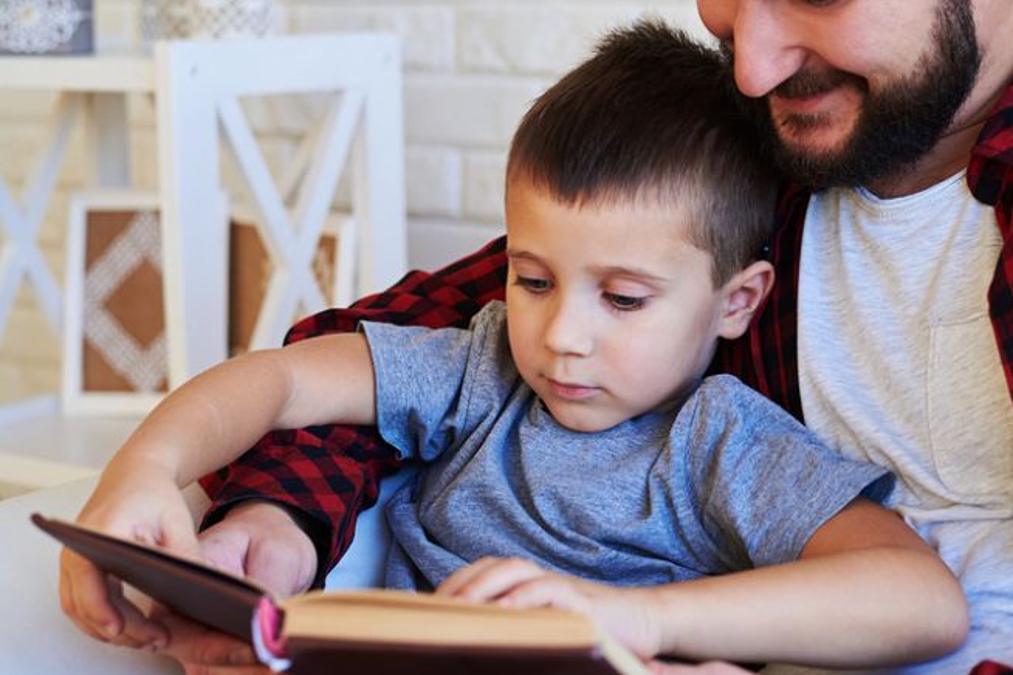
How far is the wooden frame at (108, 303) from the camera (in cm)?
238.7
